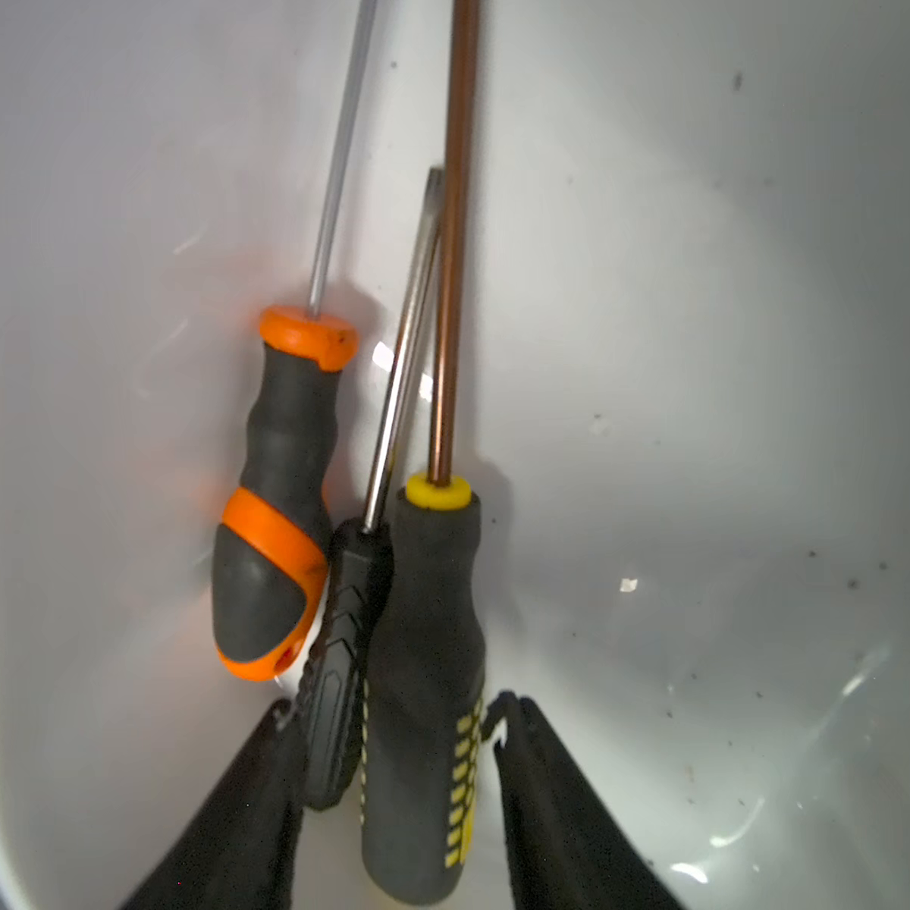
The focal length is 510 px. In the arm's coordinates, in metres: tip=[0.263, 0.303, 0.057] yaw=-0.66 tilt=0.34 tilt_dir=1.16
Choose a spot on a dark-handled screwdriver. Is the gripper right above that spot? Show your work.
Dark-handled screwdriver: at (360, 560)
Going straight down, the gripper lands at: (403, 702)
Offset right in the picture ≈ -0.011 m
Offset up in the picture ≈ 0.023 m
Picture right, in the arm's axes = (cos(yaw), sin(yaw)) = (cos(-0.66), sin(-0.66)) = (0.790, -0.613)
Picture up, in the arm's axes = (-sin(yaw), cos(yaw)) = (0.613, 0.790)
Move = offset right · picture right + offset up · picture up = -0.011 · (0.790, -0.613) + 0.023 · (0.613, 0.790) = (0.005, 0.025) m
Goal = tip + move = (0.263, 0.303) + (0.005, 0.025) = (0.268, 0.328) m
Distance to move = √(0.005² + 0.025²) = 0.025 m
Lined up (within 0.02 m)? 0.025 ≥ 0.02, so no
